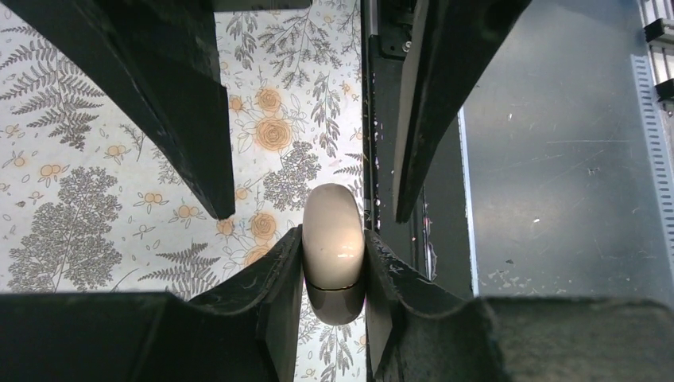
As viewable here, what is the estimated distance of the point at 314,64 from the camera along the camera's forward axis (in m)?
0.42

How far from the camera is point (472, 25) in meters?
0.07

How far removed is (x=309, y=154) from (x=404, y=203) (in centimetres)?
29.2

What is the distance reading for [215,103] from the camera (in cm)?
11.9

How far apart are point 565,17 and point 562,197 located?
0.30 meters

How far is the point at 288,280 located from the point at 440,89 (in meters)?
0.07

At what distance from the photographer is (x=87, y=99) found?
0.35m

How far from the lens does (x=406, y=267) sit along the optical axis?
0.325ft

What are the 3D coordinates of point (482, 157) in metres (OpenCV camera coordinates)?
(0.192, -0.049, 0.456)

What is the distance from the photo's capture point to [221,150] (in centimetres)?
12.5

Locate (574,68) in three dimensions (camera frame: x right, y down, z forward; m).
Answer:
(0.370, -0.198, 0.531)

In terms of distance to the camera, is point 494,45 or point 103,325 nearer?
point 103,325

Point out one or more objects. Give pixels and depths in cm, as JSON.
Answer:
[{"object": "charging case", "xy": [334, 239], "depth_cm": 11.7}]

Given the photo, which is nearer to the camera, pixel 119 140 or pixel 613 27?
pixel 119 140

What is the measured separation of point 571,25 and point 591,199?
28.7 cm

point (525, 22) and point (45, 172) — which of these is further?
point (525, 22)

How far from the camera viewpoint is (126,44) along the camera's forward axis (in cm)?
7.9

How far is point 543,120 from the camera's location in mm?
495
